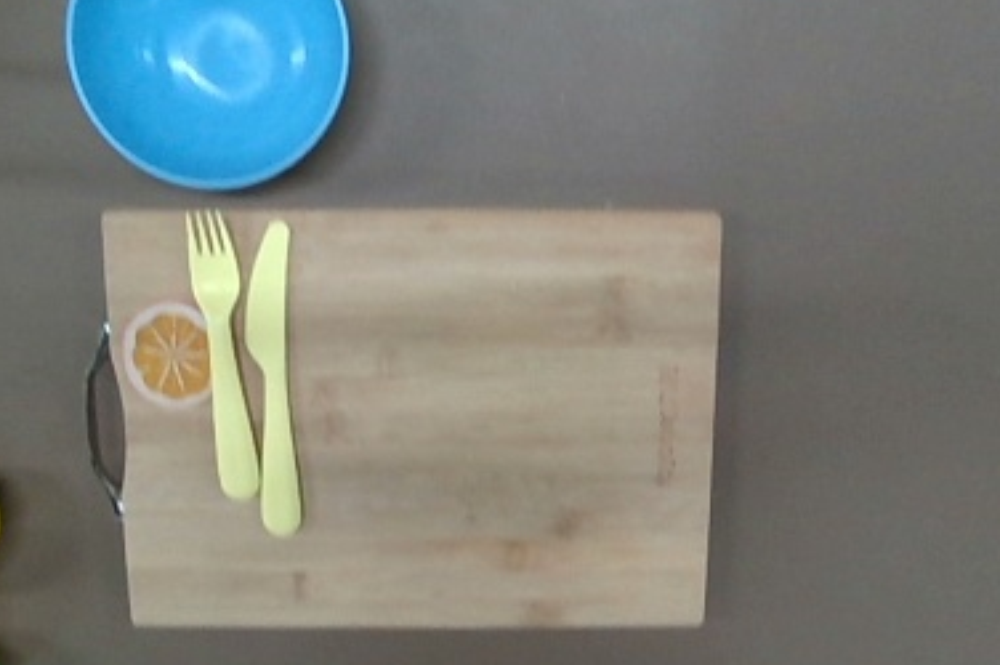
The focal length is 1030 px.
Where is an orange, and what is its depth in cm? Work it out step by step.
Position in the image: (163, 347)
Opposite edges: (166, 304), (166, 405)
Size in pixels = 405 - 304 = 101 px
Physical size: about 5.6 cm
Depth = focal length * physical size / size in pixels = 1030 * 5.6 / 101 = 57.1 cm
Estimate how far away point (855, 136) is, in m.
0.56
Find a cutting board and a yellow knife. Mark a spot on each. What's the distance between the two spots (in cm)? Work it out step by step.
Cutting board: pixel (506, 371), depth: about 56.5 cm
Yellow knife: pixel (269, 277), depth: about 55.2 cm
Offset across the image: about 13.6 cm
Depth offset = 56.5 - 55.2 = 1.3 cm
Total distance = sqrt(offset across the image^2 + depth offset^2) = sqrt(13.6^2 + 1.3^2) = 13.7 cm
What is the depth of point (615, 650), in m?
0.61
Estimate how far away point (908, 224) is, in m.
0.57
